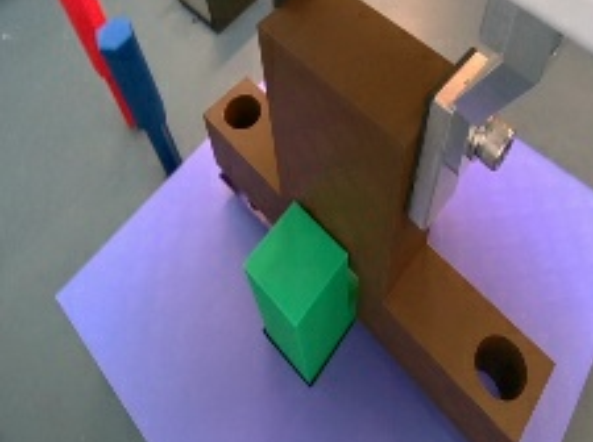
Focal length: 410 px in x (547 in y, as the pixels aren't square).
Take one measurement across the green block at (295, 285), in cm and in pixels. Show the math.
Physical size: about 5.6 cm
Edges: (257, 247), (343, 333)
Size in pixels = sqrt((343 - 257)^2 + (333 - 247)^2) = 122 px
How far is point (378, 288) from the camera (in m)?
0.171
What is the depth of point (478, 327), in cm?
17.1
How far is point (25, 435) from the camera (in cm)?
24.7
